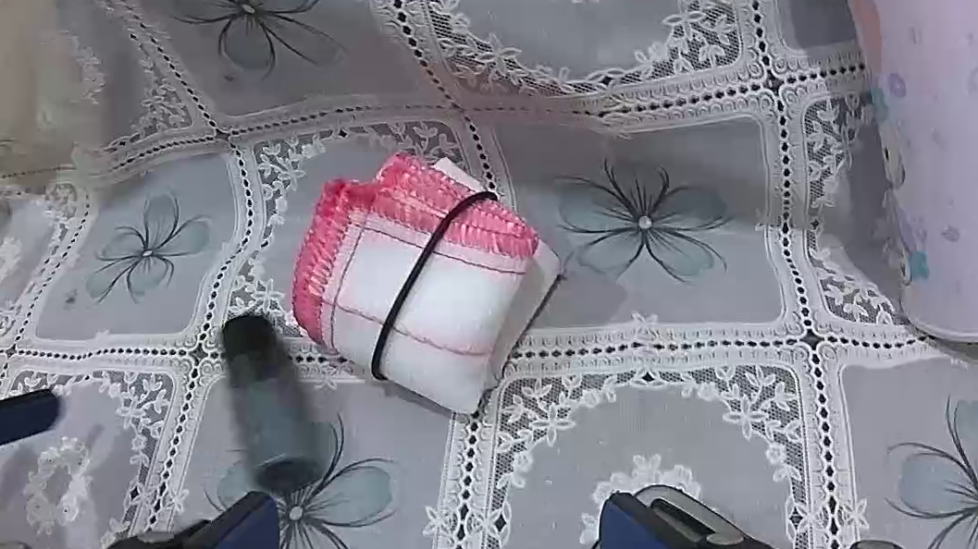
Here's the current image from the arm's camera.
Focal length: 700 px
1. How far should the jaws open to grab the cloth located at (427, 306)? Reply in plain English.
I'd say 8.5 centimetres.
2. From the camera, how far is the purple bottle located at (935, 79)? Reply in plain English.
16.5 centimetres.
